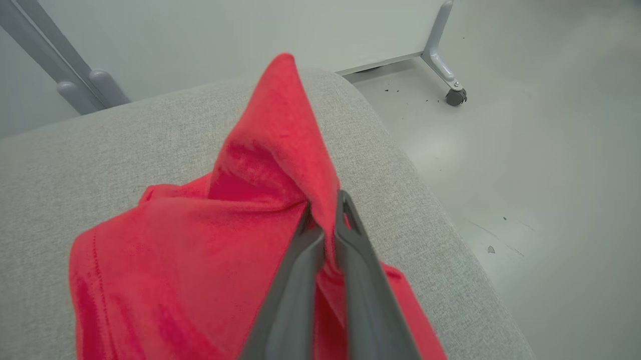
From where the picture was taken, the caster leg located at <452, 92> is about 33.1 in away.
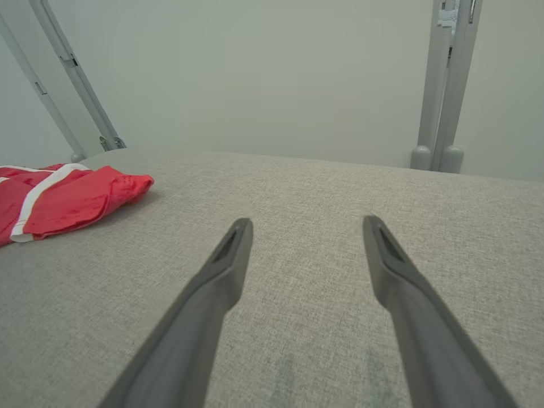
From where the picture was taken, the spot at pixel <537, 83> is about 16.0 in away.
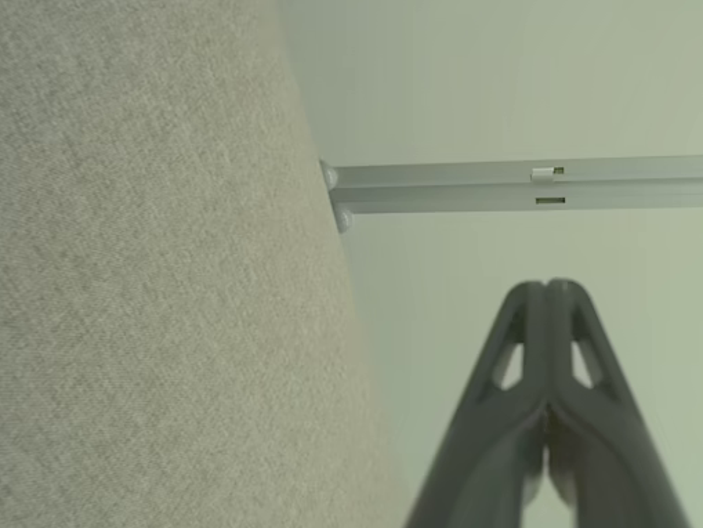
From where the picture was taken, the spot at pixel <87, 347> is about 8.4 in away.
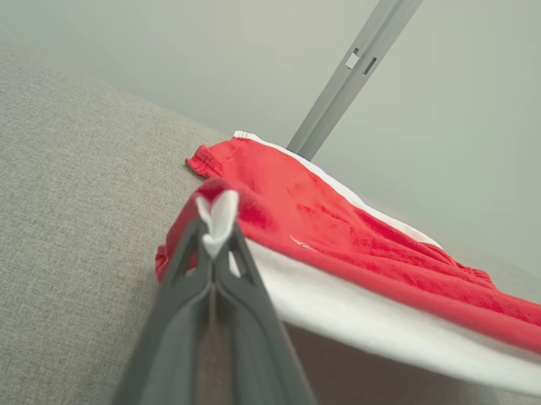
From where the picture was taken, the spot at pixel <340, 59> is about 29.3 in away.
